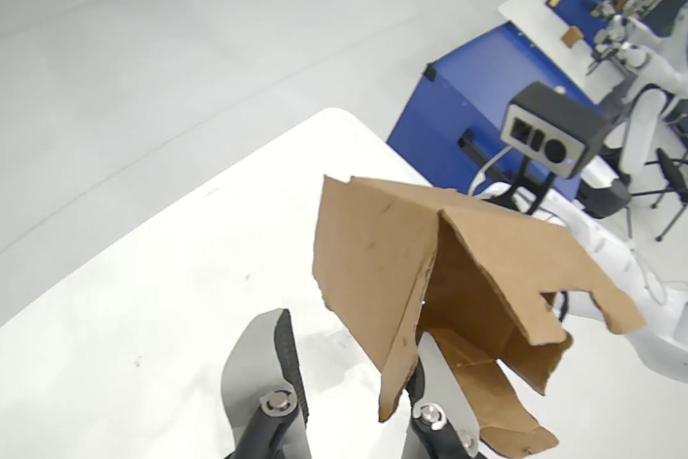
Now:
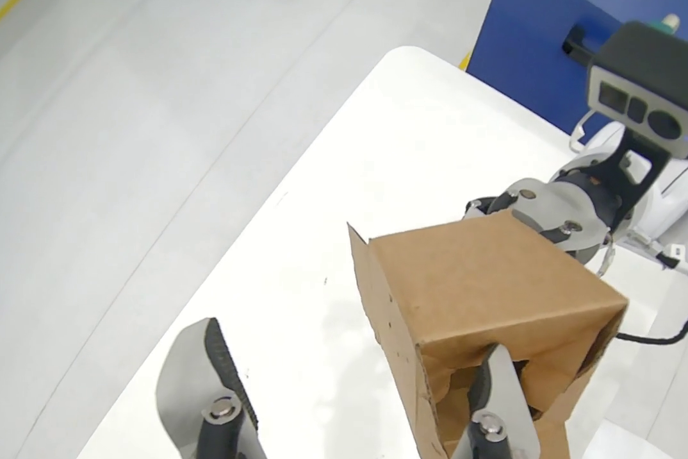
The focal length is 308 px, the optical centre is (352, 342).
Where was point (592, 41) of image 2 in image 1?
[478, 142]
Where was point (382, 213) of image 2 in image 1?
[310, 229]
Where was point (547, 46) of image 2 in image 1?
[446, 141]
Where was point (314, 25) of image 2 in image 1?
[250, 85]
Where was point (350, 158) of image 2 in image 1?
[285, 177]
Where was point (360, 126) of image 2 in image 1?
[297, 154]
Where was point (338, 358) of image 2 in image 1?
hidden
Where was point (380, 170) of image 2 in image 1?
[312, 194]
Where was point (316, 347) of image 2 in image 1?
[229, 340]
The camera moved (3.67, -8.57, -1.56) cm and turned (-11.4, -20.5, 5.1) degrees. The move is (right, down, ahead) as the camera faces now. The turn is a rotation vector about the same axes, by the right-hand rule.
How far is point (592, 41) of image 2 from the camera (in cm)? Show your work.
Match in image 1: (478, 142)
Lens distortion: too large to triangulate
Estimated depth ≈ 40.5 cm
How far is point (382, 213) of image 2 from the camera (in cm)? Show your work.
Match in image 1: (310, 229)
Lens distortion: small
Corrected for the turn = (310, 229) rotated by (11.4, 20.5, -5.1) degrees = (409, 150)
Parallax in y = 150 - 213 = -63 px
Pixels from centre = 150 - 342 = -192 px
Depth = (focal length × move down - pixels from centre × move ahead) / parallax = (308 × (-8.57) - (-192) × (-1.56)) / (-63) = (-2639.56 - 299.52) / (-63) = -2939.08 / (-63) = 46.7 cm
